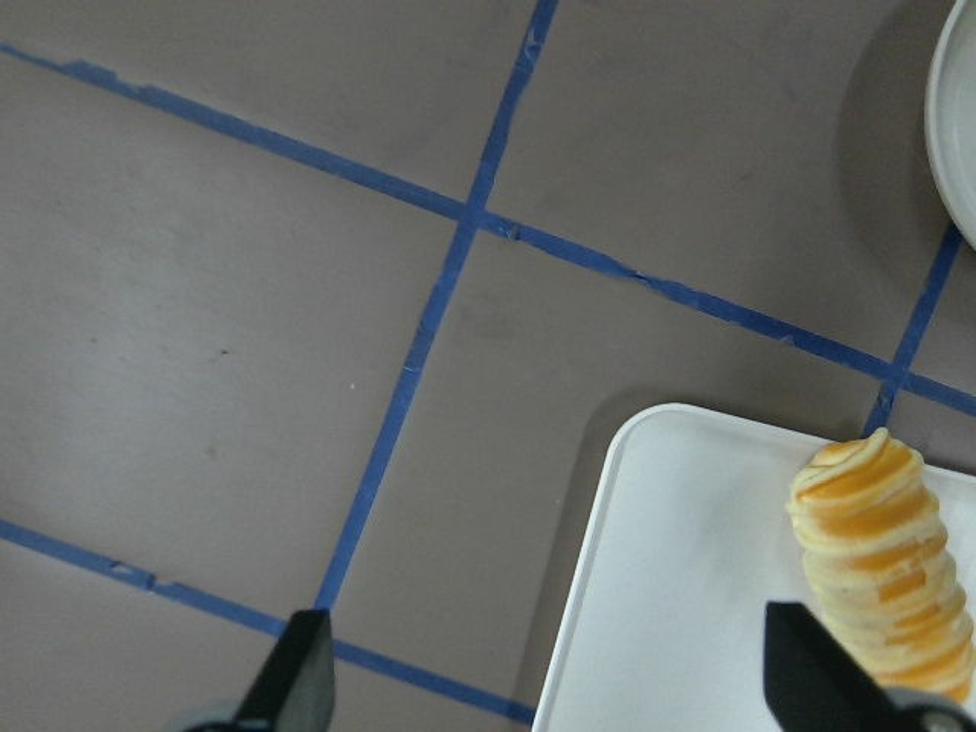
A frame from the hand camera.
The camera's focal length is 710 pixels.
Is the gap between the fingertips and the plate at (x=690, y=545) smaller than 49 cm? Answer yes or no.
yes
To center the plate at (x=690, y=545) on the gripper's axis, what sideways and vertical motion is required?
right by 9.2 cm and down by 6.0 cm
